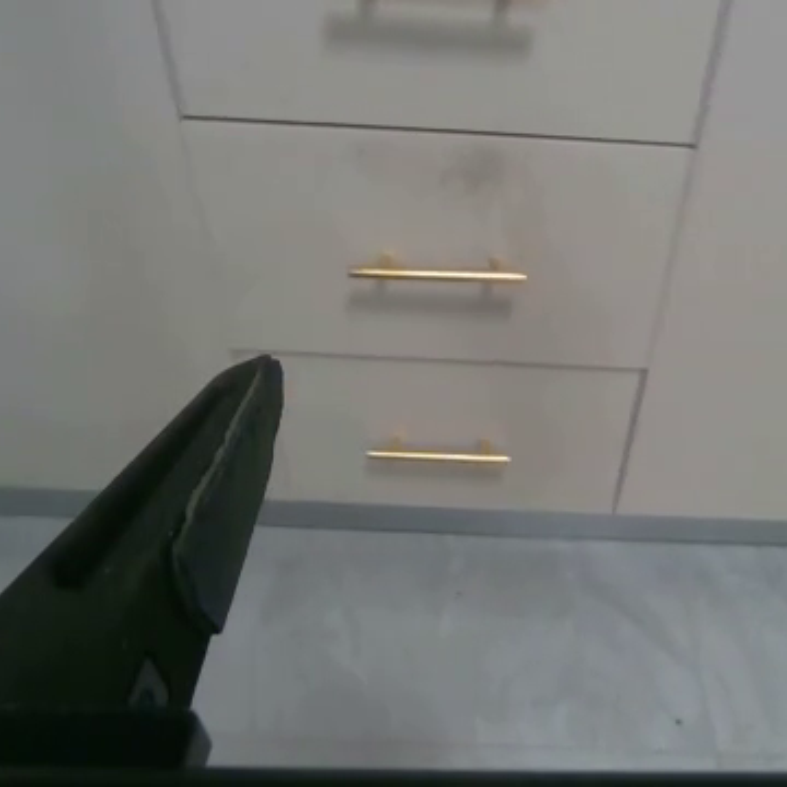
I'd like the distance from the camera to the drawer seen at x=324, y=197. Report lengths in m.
approximately 0.577 meters

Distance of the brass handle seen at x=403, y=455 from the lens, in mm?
approximately 729 millimeters

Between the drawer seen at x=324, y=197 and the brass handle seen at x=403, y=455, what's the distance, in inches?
approximately 10.7 inches

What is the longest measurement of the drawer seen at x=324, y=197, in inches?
approximately 14.9 inches

